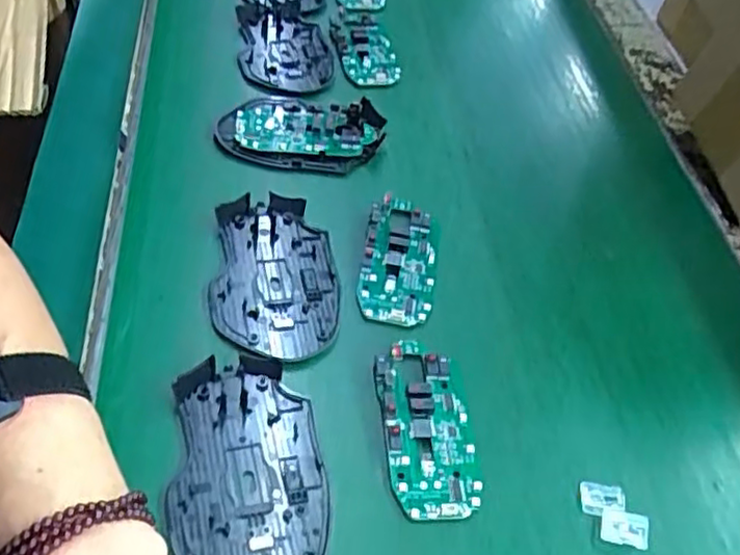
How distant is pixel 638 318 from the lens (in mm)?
436

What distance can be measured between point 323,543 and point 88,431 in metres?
0.116

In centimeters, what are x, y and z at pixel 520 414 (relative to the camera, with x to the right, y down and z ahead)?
(8.0, 7.3, 37.5)

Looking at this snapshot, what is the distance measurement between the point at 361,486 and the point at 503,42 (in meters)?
0.403

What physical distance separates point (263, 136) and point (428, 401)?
0.213m

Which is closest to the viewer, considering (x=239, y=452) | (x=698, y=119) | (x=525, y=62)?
(x=239, y=452)

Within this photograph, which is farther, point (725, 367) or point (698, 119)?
point (698, 119)

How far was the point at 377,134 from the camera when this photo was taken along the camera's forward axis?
477 mm

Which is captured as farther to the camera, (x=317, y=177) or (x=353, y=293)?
(x=317, y=177)

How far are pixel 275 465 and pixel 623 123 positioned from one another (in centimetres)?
37.9

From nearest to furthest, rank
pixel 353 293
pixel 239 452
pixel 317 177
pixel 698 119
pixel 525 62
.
pixel 239 452 → pixel 353 293 → pixel 317 177 → pixel 698 119 → pixel 525 62

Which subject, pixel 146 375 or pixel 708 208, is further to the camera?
pixel 708 208

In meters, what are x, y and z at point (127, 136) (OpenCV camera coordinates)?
(-0.161, -0.093, 0.450)

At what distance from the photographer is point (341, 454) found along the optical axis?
34.2cm

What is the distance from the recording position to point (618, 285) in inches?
17.58

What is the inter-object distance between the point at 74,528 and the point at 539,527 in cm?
21.1

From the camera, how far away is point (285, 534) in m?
0.313

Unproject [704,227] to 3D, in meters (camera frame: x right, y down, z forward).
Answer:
(0.224, -0.034, 0.477)

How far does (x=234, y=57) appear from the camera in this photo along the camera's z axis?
50.7 cm

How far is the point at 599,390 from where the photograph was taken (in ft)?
1.296

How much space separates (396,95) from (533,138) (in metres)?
0.108

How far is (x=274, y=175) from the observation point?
17.68 inches

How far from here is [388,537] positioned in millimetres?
321
